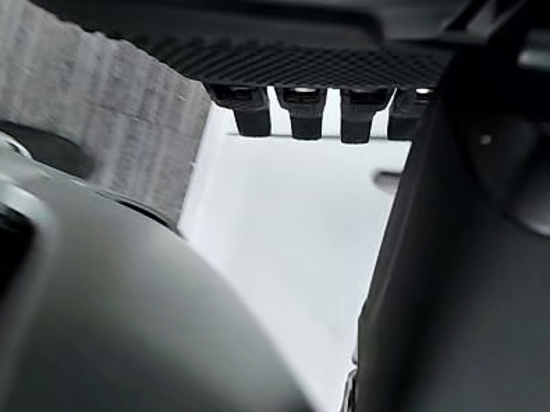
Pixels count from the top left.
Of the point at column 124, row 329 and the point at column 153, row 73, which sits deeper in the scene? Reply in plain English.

Ranking the point at column 124, row 329 and the point at column 153, row 73 by depth, the farther comes out as the point at column 153, row 73.

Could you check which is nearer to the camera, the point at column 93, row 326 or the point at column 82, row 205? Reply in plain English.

Comparing how far the point at column 93, row 326 and the point at column 82, row 205 are from the camera, the nearer is the point at column 93, row 326.

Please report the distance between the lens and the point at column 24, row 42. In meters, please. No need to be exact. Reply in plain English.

The point at column 24, row 42 has a depth from the camera of 0.56 m.

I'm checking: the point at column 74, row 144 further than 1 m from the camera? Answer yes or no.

No.

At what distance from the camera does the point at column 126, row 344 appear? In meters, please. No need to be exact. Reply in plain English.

Seen from the camera, the point at column 126, row 344 lies at a depth of 0.07 m.

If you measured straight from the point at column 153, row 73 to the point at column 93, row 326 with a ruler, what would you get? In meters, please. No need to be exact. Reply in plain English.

The straight-line distance between the point at column 153, row 73 and the point at column 93, row 326 is 0.61 m.

